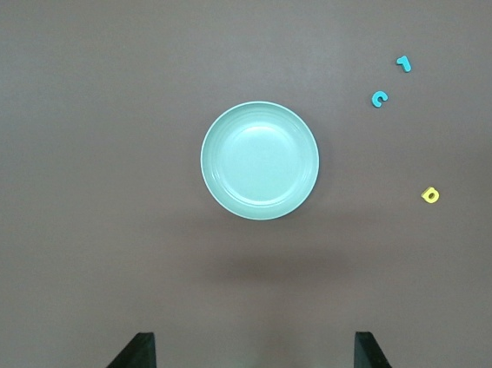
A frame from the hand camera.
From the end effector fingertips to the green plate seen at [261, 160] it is 44 cm.
